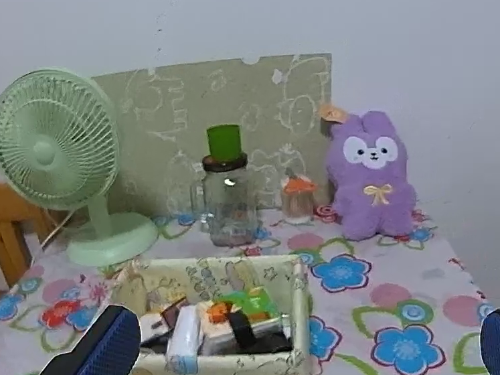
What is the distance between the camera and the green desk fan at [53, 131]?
I'd say 472 millimetres.
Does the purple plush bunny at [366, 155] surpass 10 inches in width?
no
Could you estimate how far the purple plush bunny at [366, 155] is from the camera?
Somewhere near 659 millimetres.
